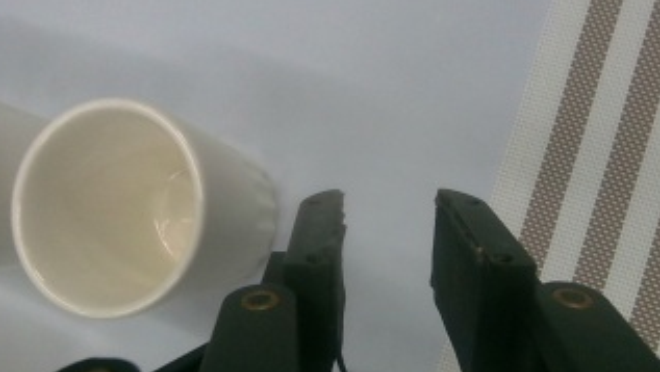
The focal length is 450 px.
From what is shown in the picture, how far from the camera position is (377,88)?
187 millimetres

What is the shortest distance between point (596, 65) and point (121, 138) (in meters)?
0.17

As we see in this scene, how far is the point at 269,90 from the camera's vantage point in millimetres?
197

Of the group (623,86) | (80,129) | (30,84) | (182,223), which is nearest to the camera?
(80,129)

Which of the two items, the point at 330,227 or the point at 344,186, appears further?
the point at 344,186

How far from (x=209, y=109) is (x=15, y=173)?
0.08 metres

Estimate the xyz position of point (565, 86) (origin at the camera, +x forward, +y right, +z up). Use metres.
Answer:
(0.172, 0.091, 0.039)

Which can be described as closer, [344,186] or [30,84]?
[344,186]

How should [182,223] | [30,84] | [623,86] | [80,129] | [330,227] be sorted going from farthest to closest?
1. [30,84]
2. [182,223]
3. [623,86]
4. [80,129]
5. [330,227]

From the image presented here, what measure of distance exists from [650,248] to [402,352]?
99 millimetres

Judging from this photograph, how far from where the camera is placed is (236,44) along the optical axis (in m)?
0.20

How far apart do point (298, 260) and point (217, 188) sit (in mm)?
62

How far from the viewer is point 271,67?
0.20m

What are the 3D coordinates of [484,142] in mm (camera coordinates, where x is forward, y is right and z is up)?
(176, 61, 17)

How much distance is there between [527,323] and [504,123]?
0.12m

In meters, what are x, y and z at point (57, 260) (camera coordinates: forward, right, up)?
(0.139, -0.082, -0.023)

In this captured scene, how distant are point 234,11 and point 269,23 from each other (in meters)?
0.02

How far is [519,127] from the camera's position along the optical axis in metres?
0.17

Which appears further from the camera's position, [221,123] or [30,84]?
[30,84]

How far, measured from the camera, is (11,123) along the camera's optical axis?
0.16 m

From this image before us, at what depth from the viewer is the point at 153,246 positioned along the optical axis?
19.4 centimetres

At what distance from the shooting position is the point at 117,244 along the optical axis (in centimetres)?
16.7

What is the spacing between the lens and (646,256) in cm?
15.9
